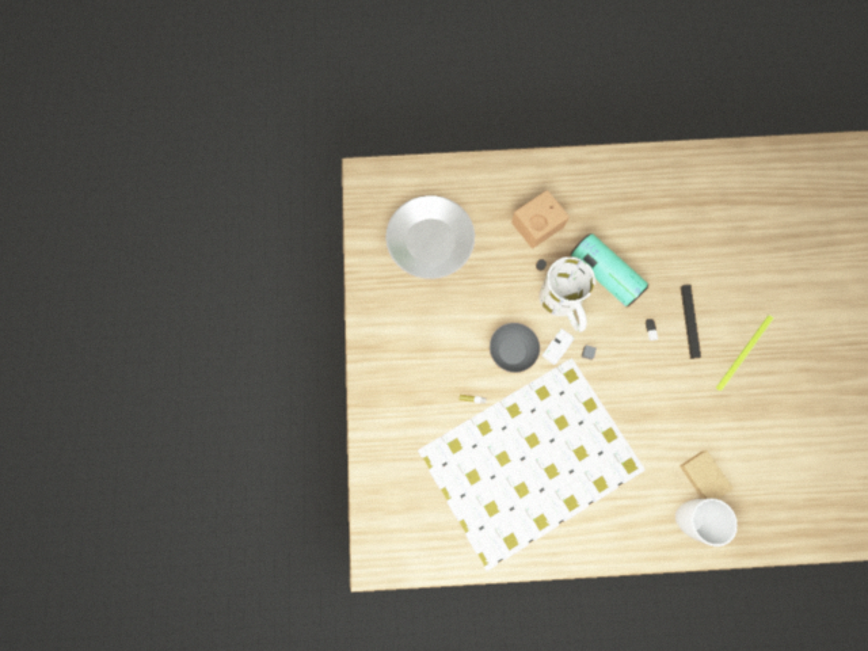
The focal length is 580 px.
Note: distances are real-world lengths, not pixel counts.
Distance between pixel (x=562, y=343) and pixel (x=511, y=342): 8 cm
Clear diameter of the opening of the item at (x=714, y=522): 6 cm
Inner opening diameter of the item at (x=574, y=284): 7 cm
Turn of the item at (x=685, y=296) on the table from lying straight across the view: 88°
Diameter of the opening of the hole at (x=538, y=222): 3 cm
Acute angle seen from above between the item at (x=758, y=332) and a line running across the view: 50°
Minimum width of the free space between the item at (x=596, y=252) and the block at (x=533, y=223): 4 cm
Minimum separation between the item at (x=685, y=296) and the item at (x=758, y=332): 5 cm
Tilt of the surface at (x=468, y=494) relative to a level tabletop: 0°
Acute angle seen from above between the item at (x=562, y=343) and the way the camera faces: 38°
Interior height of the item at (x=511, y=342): 3 cm
